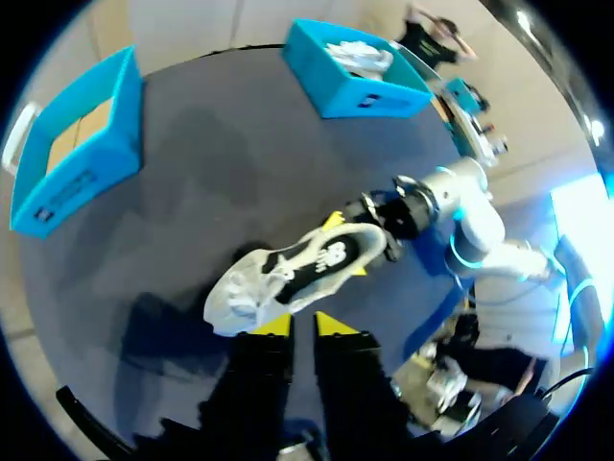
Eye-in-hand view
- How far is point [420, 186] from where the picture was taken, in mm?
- 321 millimetres
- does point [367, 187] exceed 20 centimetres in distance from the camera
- yes
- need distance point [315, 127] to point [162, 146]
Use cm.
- 32.9 centimetres
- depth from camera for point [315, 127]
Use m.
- 0.411 metres
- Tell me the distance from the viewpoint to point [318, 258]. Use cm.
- 32.6 centimetres
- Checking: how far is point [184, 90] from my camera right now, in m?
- 0.320 metres
